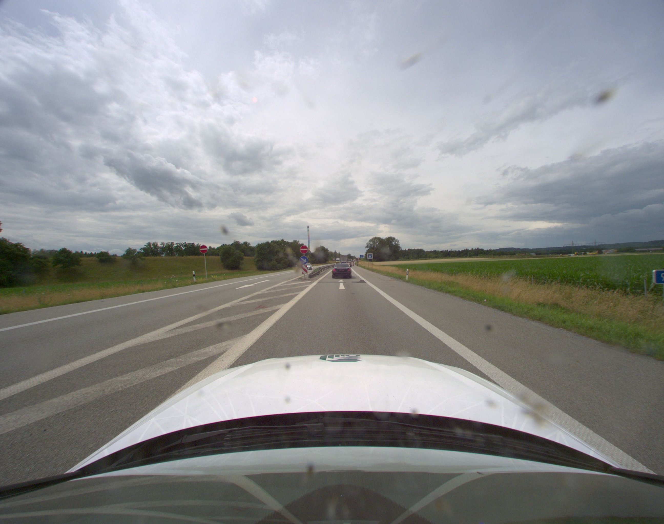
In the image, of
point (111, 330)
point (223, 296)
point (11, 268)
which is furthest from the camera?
point (11, 268)

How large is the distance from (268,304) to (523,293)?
41.3 ft

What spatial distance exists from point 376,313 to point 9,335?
8513 millimetres

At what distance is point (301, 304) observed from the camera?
898cm

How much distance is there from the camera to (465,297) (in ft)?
33.2

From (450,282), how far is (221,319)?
17.4 m

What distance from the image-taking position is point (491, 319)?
641 cm

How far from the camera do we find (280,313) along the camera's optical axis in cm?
737

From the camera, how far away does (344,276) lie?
22391 mm

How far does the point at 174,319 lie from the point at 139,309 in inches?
105

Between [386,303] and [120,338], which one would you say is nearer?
[120,338]

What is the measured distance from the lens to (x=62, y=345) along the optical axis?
4640mm

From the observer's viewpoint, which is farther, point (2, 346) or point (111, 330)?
point (111, 330)

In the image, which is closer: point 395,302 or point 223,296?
point 395,302

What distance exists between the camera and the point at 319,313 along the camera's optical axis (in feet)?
24.0

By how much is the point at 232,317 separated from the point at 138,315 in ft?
9.83

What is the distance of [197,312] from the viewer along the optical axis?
776cm

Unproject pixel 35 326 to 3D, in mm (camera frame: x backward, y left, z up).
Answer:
(-6047, 7320, -1588)

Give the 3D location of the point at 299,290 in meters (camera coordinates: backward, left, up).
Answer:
(-13.48, 2.03, -1.63)

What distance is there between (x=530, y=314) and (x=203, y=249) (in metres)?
24.0

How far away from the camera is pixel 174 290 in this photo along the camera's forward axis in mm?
14330

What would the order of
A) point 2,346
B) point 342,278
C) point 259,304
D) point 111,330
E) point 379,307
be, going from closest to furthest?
1. point 2,346
2. point 111,330
3. point 379,307
4. point 259,304
5. point 342,278

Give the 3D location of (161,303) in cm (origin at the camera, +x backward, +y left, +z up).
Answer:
(-956, 675, -163)
